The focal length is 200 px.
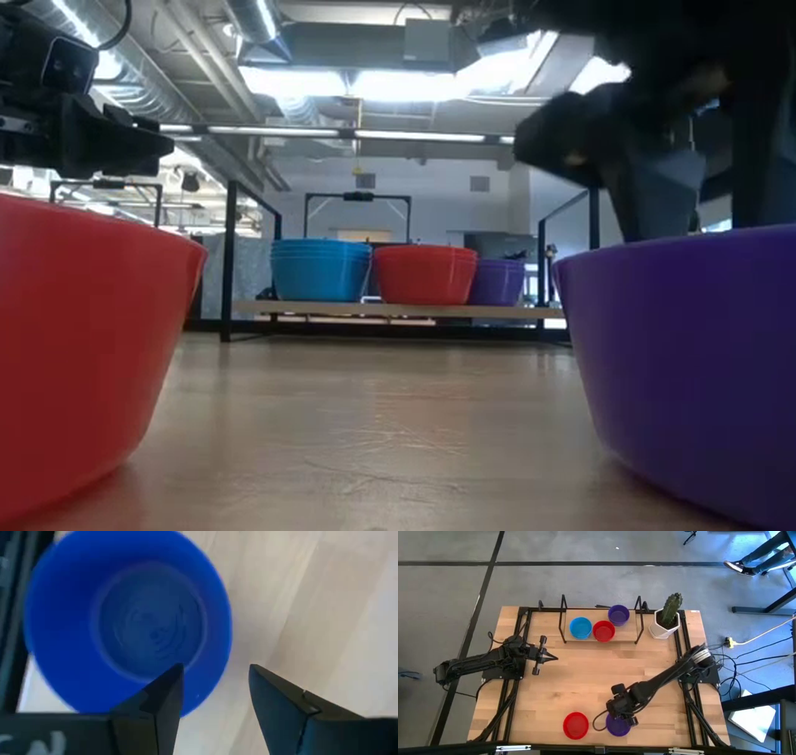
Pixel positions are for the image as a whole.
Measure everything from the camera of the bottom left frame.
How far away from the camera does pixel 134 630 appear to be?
17.4 cm

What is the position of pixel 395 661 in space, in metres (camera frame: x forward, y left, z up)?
(0.177, -0.176, -0.018)

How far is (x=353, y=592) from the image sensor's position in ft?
0.602

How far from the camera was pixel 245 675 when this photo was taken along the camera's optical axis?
191 millimetres

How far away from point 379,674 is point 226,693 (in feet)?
0.454

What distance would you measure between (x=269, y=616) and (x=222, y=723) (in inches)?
4.40

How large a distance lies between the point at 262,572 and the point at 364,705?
0.154 m

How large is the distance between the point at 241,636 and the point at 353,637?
102mm

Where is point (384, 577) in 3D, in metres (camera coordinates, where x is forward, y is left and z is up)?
(0.181, -0.170, 0.058)

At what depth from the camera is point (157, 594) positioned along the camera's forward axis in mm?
169

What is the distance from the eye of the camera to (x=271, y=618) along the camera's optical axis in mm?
190

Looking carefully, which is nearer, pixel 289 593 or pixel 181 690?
pixel 181 690

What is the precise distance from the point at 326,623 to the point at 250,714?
0.110 metres

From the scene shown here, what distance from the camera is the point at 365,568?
0.183 m

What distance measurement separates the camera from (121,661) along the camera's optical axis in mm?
175

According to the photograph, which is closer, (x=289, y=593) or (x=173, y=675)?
(x=173, y=675)

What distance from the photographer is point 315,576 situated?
187 millimetres

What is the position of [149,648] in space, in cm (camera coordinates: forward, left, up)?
(17.5, 4.3, -0.7)

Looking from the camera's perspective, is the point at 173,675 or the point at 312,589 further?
the point at 312,589

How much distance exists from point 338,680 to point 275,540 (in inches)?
5.67

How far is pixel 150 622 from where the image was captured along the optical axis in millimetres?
173
